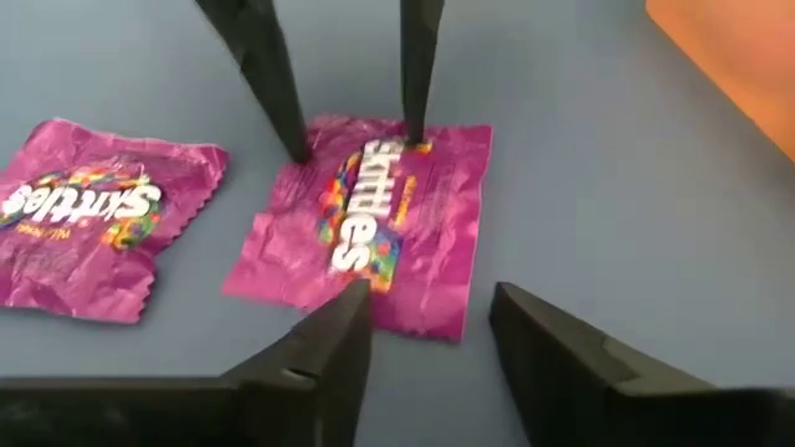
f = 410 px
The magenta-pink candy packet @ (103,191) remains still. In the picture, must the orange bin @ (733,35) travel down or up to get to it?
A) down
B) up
A) down
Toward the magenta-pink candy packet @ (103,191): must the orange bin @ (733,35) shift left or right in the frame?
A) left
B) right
A) left
